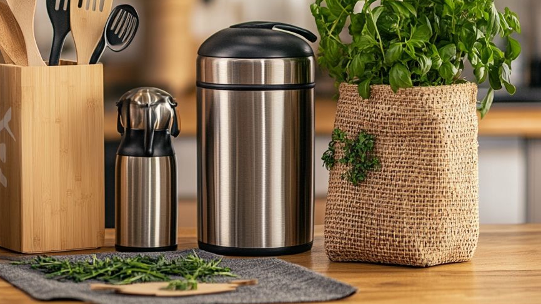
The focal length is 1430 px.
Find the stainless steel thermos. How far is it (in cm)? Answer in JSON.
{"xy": [256, 140], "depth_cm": 135.3}
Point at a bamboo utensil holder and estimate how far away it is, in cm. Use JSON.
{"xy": [45, 157], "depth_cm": 137.3}
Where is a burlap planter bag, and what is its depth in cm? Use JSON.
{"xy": [408, 177], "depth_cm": 131.4}
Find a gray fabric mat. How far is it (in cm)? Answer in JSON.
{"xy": [261, 268], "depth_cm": 130.9}
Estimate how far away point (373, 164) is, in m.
1.323
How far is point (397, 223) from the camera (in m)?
1.315
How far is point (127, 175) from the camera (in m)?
1.371
